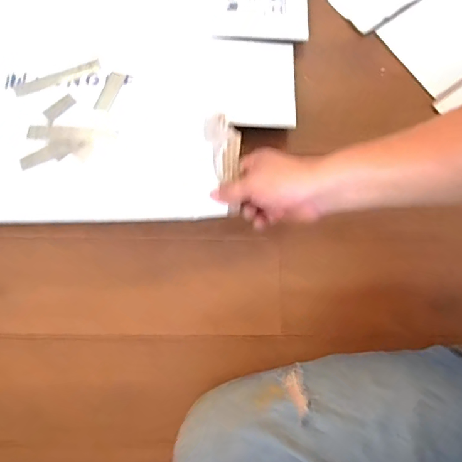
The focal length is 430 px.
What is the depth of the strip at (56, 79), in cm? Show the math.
Edges: (14, 92), (99, 65)
True size: about 12.4 cm
Size in the image = sqrt((99 - 14)^2 + (92 - 65)^2) = 89 px
Distance = focal length * true size / size in the image = 430 * 12.4 / 89 = 59.9 cm
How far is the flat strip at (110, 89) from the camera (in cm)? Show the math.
Edges: (119, 73), (101, 110)
True size: about 5.5 cm
Size in the image = sqrt((119 - 101)^2 + (110 - 73)^2) = 41 px
Distance = focal length * true size / size in the image = 430 * 5.5 / 41 = 57.7 cm
